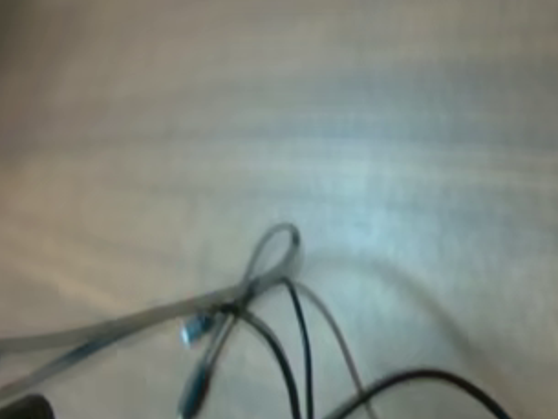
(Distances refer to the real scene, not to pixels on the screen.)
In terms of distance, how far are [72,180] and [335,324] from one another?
356 millimetres

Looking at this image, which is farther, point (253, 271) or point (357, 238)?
point (253, 271)

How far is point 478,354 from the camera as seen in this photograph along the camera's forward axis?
0.858ft

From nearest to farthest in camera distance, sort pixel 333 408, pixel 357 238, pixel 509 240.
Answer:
pixel 509 240 → pixel 333 408 → pixel 357 238

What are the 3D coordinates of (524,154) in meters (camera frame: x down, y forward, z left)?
(-0.027, 0.276, -0.119)

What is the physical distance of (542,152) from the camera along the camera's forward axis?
0.886ft

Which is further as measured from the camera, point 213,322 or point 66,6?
point 66,6

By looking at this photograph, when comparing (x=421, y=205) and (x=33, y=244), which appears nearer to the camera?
(x=421, y=205)

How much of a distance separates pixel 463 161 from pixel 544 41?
2.87 inches

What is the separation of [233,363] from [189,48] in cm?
28.1

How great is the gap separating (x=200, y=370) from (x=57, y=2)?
57.1 cm

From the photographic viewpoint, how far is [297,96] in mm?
403

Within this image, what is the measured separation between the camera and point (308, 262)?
349mm

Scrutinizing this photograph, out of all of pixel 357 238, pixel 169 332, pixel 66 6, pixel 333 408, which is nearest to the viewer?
pixel 333 408

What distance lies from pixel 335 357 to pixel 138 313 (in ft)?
0.611

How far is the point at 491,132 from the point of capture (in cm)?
29.2

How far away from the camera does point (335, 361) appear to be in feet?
1.031

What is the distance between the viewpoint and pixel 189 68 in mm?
508

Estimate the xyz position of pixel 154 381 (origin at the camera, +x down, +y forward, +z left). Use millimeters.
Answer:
(116, 411, 82)

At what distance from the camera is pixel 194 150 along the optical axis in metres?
0.463

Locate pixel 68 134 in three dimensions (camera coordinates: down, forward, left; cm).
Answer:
(-7.5, 62.2, 20.9)

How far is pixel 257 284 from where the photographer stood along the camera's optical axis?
373mm

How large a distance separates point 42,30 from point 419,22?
575 mm
